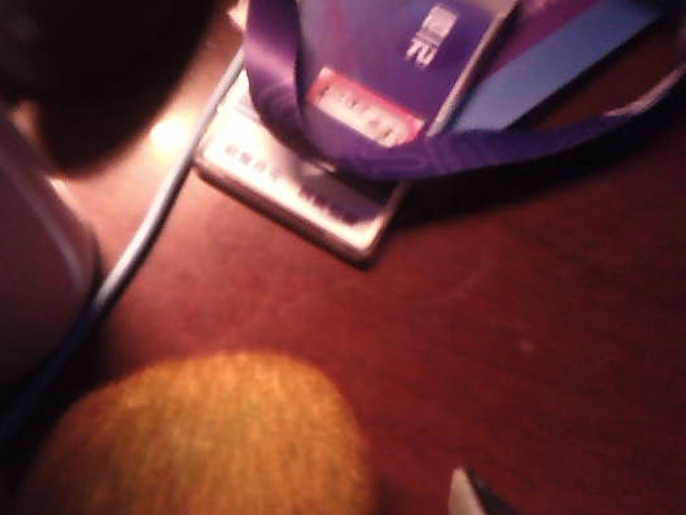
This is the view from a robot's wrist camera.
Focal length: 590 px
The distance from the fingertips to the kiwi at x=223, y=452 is 1cm.
